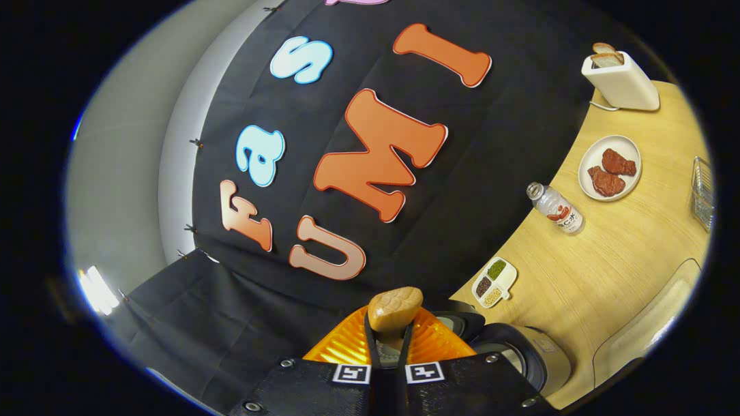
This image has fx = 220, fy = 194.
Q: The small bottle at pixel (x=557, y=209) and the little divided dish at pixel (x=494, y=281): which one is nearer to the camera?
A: small bottle
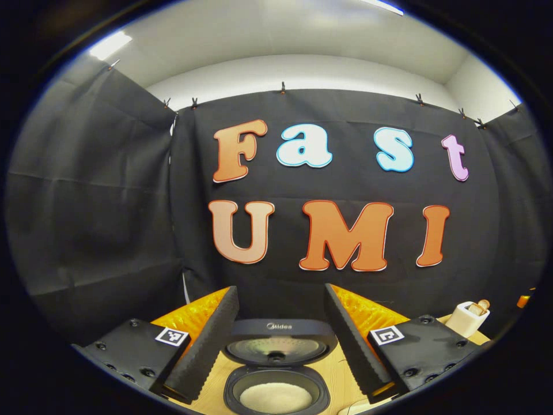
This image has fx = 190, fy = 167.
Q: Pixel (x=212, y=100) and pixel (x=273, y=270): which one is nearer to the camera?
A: pixel (x=273, y=270)
